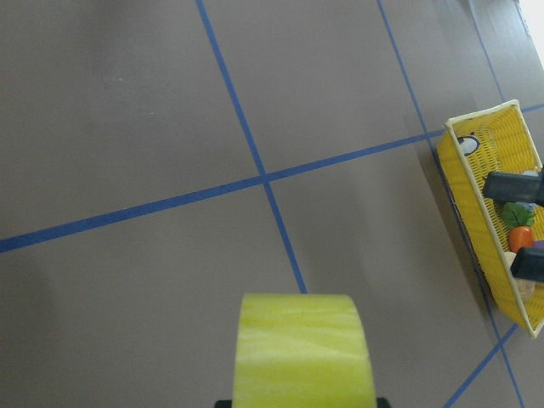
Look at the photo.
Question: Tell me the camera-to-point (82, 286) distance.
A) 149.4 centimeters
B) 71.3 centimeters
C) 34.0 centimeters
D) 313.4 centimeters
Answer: C) 34.0 centimeters

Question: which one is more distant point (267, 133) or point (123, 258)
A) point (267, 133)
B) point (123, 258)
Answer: A) point (267, 133)

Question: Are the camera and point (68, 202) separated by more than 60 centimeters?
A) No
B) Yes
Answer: A) No

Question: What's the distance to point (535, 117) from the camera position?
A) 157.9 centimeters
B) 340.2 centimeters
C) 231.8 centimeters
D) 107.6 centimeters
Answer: D) 107.6 centimeters

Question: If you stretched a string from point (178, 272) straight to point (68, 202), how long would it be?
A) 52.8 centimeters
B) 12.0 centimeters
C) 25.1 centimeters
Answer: B) 12.0 centimeters

